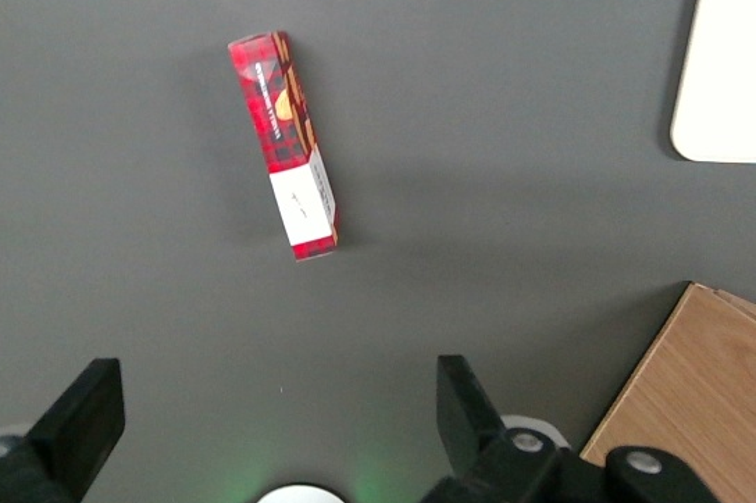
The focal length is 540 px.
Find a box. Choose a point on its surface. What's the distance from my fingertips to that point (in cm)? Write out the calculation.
Where the fingertips would meet: at (275, 359), depth ≈ 16.3 cm
Box: at (286, 143), depth ≈ 49.1 cm
Forward = object depth − fingertip depth = 49.1 − 16.3 = 32.8 cm
Right of the fingertips ≈ -1.4 cm
Down from the fingertips ≈ -9.1 cm
Straight-line distance = √(forward² + right² + down²) = √(32.8² + (-1.4)² + (-9.1)²) = 34.1 cm
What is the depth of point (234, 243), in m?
0.63
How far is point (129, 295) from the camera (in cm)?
65.5
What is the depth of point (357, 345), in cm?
65.8
